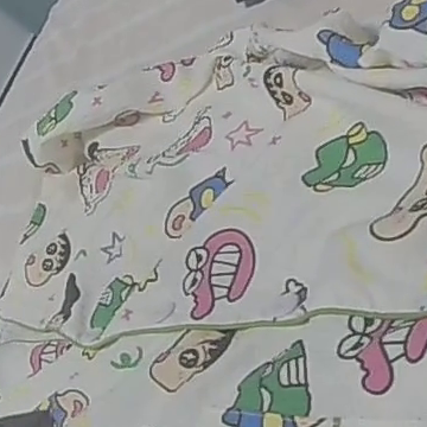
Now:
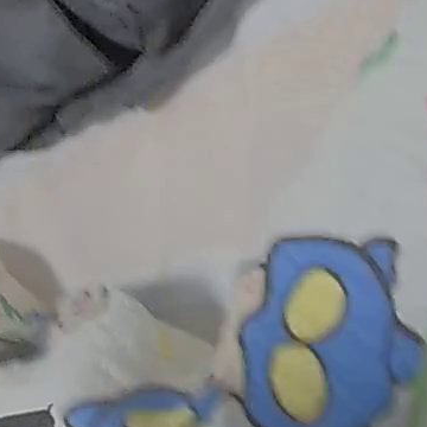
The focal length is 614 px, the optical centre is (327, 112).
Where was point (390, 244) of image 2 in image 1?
out of view
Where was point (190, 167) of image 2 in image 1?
out of view
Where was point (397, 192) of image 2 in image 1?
out of view
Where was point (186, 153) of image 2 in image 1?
out of view
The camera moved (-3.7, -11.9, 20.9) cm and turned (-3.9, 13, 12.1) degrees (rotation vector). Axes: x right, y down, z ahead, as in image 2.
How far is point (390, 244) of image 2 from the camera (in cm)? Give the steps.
Same point in image 1: out of view, so can't triangulate
Depth ≈ 10.2 cm
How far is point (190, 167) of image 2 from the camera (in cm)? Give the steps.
Same point in image 1: out of view, so can't triangulate
Depth ≈ 17.7 cm
